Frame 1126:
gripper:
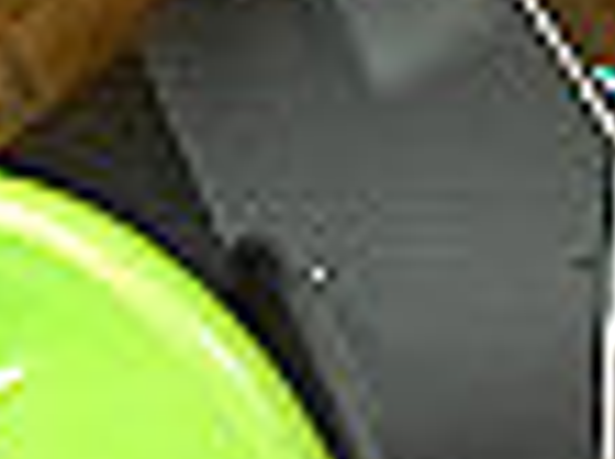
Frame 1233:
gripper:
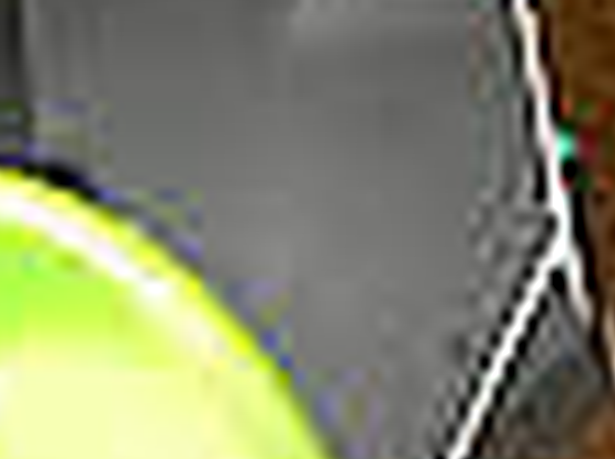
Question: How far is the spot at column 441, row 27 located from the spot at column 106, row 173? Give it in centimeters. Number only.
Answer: 15.9

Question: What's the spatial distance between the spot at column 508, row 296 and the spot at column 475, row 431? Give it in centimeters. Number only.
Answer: 5.3

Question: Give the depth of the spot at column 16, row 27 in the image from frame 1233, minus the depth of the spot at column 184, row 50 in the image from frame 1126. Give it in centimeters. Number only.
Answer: -12.8

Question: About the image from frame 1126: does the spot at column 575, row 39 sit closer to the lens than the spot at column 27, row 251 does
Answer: No.

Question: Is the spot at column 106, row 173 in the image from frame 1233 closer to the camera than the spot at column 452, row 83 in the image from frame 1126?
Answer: Yes.

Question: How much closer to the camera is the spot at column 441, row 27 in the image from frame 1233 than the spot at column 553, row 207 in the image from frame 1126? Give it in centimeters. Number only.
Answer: 8.8

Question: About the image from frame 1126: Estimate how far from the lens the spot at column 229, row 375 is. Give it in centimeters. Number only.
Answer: 14.1

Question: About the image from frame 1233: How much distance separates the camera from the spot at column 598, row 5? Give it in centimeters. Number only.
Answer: 68.5

